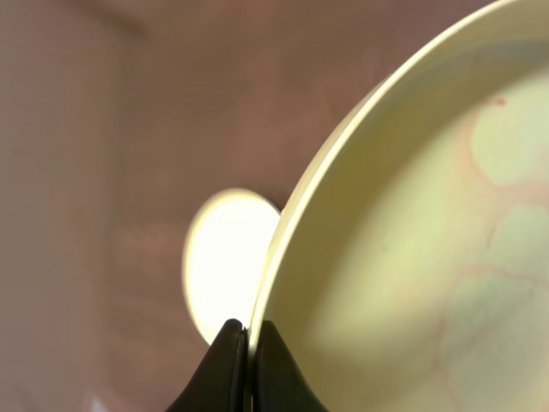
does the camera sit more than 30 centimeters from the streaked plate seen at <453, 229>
No.

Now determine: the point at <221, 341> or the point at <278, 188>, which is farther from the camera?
The point at <278, 188>.

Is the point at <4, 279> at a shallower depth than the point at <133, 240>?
Yes.

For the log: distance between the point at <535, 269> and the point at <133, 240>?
66.0 centimeters.

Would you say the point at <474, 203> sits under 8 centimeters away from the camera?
No.

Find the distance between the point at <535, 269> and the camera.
14.1 centimeters.

